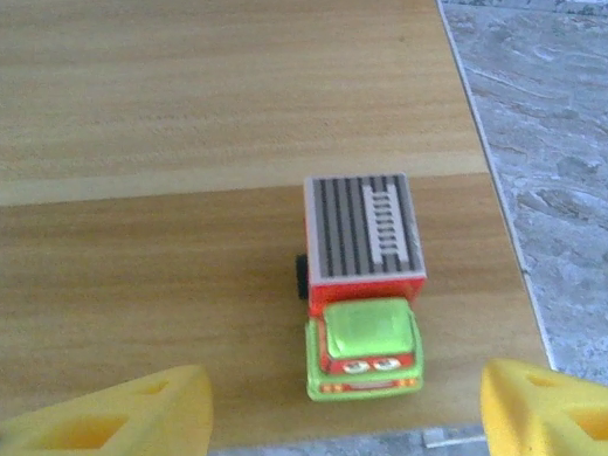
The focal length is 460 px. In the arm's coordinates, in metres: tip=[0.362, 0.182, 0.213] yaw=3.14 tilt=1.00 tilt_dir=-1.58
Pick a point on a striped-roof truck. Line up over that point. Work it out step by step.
Striped-roof truck: pixel (361, 302)
Spot straight below the gripper: (346, 404)
Error right in the picture ≈ 0.004 m
Error up in the picture ≈ 0.019 m
Picture right, in the arm's axes = (cos(yaw), sin(yaw)) = (cos(3.14), sin(3.14)) = (-1.000, 0.002)
Picture up, in the arm's axes = (-sin(yaw), cos(yaw)) = (-0.002, -1.000)
Move = error right × picture right + error up × picture up = 0.004 × (-1.000, 0.002) + 0.019 × (-0.002, -1.000) = (-0.004, -0.019) m
New position = tip + move = (0.362, 0.182) + (-0.004, -0.019) = (0.358, 0.163) m
Length of the move = √((-0.004)² + (-0.019)²) = 0.019 m
Already lined up (within 0.02 m)? 0.019 < 0.02, so yes
